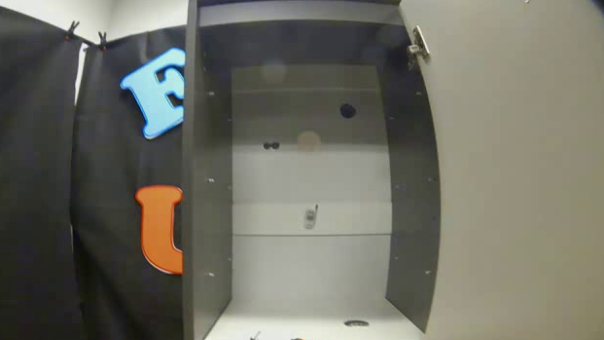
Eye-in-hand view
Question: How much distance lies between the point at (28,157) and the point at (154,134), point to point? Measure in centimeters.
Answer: Going straight from the point at (28,157) to the point at (154,134) covers 41.9 centimeters.

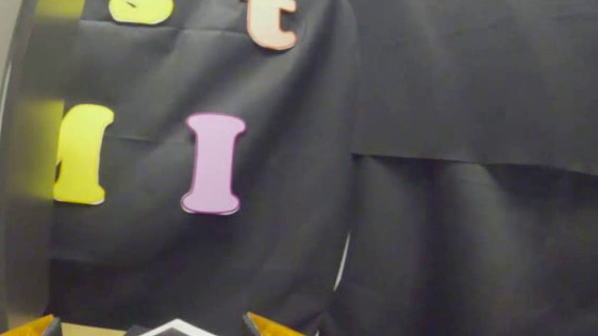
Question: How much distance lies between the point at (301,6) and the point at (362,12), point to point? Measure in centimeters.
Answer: Going straight from the point at (301,6) to the point at (362,12) covers 19.6 centimeters.

